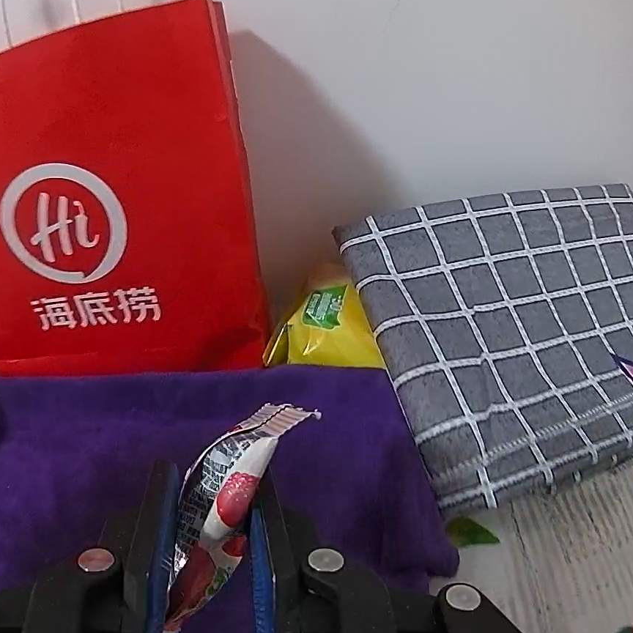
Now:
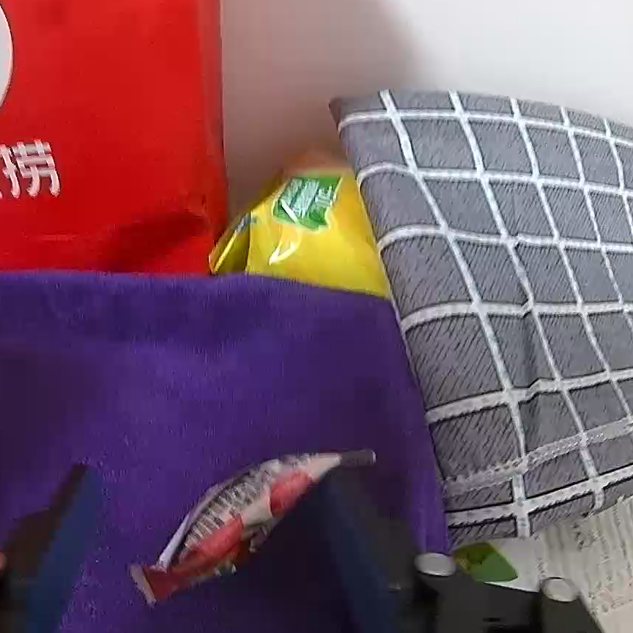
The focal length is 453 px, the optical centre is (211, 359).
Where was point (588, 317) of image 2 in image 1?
[536, 353]
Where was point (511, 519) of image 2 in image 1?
[481, 495]
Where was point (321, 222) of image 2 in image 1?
[335, 322]
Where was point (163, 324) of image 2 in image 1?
[236, 403]
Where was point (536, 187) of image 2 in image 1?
[488, 264]
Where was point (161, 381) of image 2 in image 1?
hidden
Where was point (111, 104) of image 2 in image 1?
[194, 261]
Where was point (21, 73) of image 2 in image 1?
[132, 242]
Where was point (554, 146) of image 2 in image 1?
[501, 227]
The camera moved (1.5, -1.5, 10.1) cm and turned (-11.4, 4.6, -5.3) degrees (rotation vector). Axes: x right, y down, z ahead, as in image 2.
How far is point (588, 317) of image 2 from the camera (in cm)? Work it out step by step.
Match in image 1: (536, 353)
Lens distortion: too large to triangulate
Estimated depth ≈ 17.3 cm
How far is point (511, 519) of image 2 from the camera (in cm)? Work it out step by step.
Match in image 1: (481, 495)
Lens distortion: too large to triangulate
Estimated depth ≈ 13.3 cm
